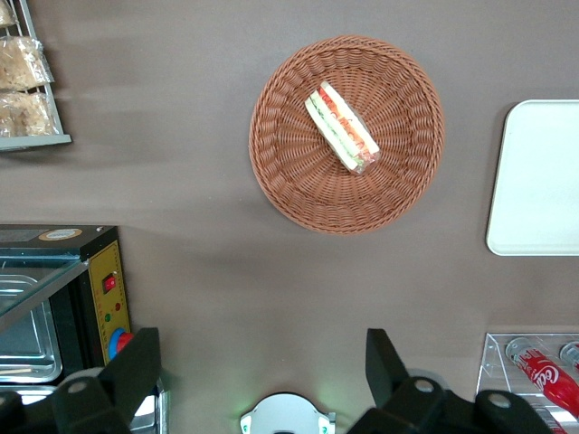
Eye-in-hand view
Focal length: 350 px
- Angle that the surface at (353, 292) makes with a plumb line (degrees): 90 degrees
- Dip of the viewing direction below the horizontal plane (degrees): 74 degrees
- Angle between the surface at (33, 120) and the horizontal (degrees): 23 degrees
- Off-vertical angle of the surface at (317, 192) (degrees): 85 degrees
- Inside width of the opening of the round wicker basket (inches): 11 inches
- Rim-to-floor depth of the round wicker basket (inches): 2 inches
